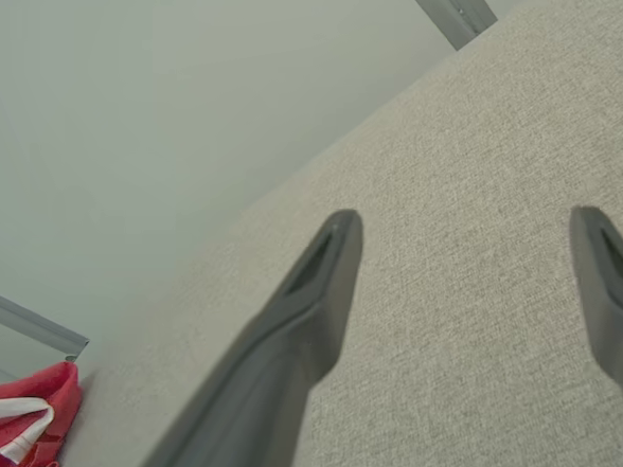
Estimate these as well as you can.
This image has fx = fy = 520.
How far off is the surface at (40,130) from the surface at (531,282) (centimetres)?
around 85.7 centimetres
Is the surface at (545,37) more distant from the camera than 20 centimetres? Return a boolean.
true
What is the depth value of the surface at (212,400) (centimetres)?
around 7.3 centimetres
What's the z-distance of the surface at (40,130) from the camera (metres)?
around 0.887 metres
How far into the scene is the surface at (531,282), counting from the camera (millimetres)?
around 206 millimetres
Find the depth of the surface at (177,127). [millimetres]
around 854 millimetres
